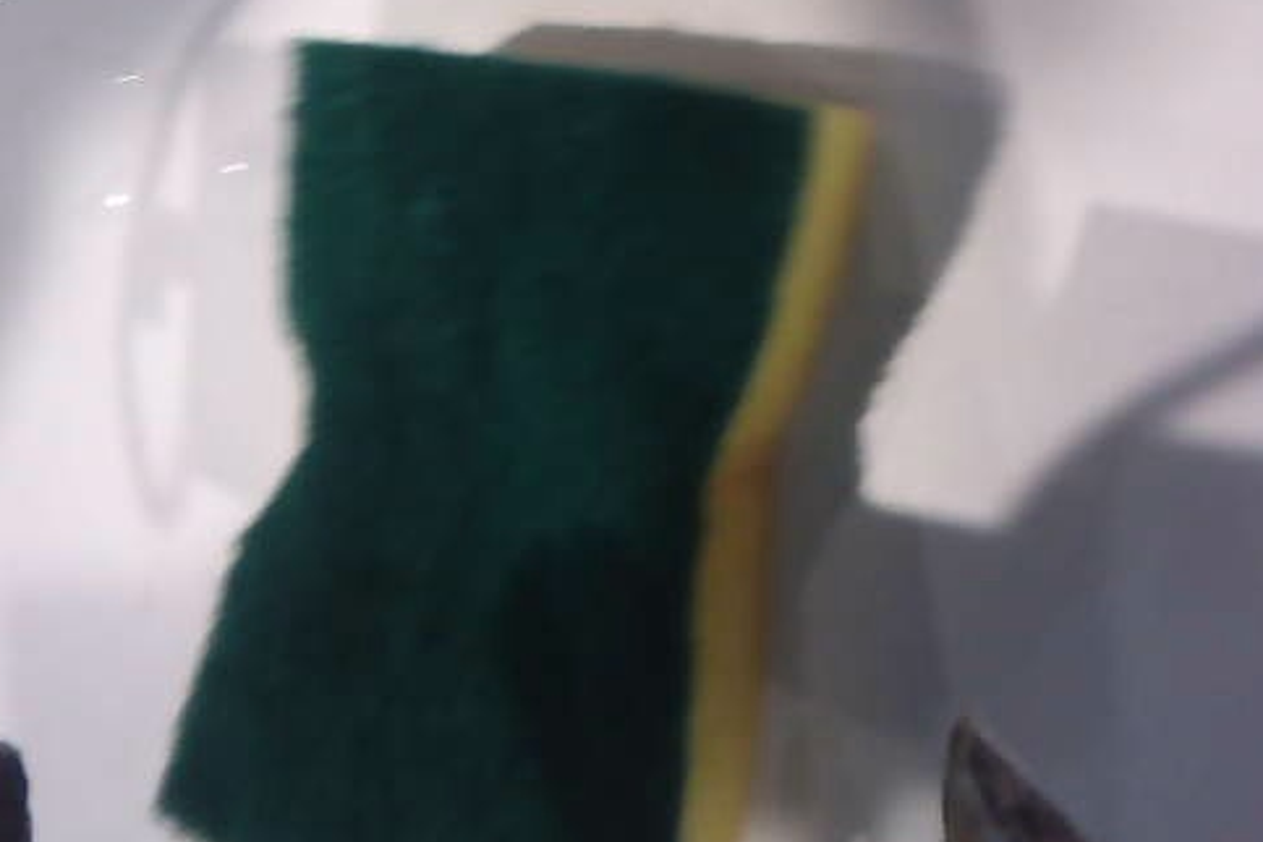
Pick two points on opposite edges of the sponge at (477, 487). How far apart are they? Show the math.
Physical span ≈ 5.9 cm
Edges: (303, 455), (768, 541)
Apparent span = √((768 - 303)² + (541 - 455)²) = 473 px
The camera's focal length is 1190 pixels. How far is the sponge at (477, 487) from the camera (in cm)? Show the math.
Distance from the camera = focal length × physical span / apparent span = 1190 × 5.9 / 473 = 14.8 cm
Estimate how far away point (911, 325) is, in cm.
13.7
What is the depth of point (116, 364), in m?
0.209
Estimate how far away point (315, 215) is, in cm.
15.2
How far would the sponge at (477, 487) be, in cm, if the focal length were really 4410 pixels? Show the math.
Distance from the camera = focal length × physical span / apparent span = 4410 × 5.9 / 473 = 55.0 cm
